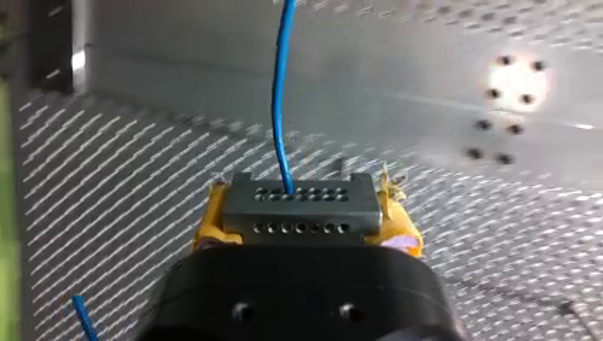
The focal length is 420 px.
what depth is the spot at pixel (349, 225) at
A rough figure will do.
~0.12 m
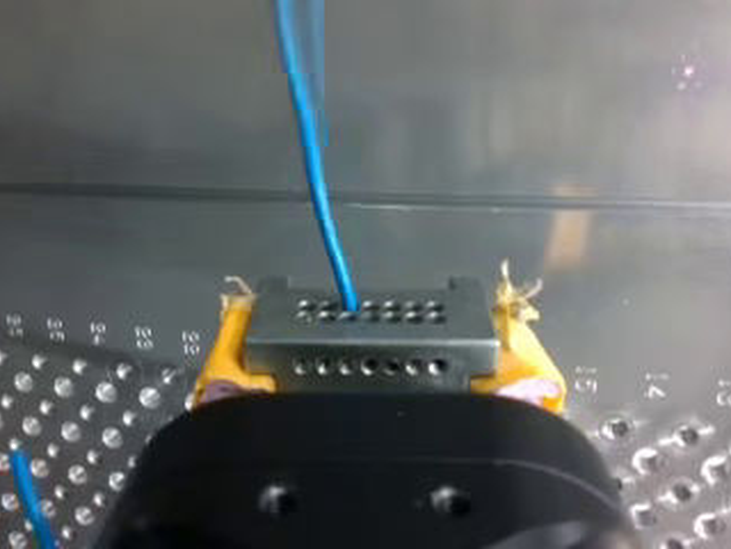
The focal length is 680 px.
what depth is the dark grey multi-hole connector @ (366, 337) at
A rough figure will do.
~0.12 m
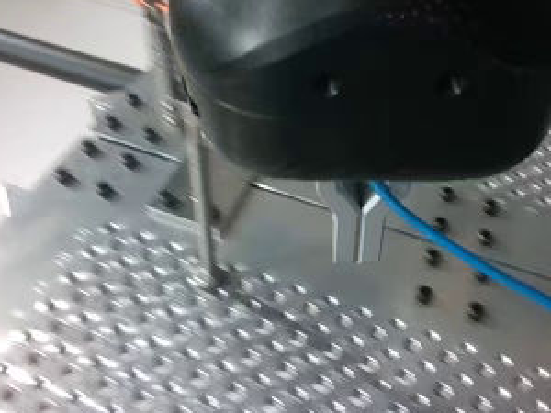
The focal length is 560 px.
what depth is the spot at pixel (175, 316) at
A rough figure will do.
~0.31 m
